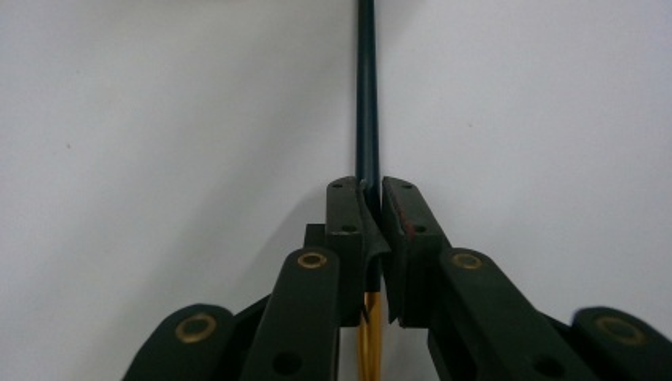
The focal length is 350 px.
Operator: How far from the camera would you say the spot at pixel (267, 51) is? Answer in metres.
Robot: Roughly 0.119 metres
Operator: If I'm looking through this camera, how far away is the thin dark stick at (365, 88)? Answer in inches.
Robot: Roughly 4.5 inches
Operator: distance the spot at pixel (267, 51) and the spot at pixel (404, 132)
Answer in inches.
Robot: Roughly 2.2 inches
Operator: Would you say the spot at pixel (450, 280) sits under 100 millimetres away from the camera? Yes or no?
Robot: Yes
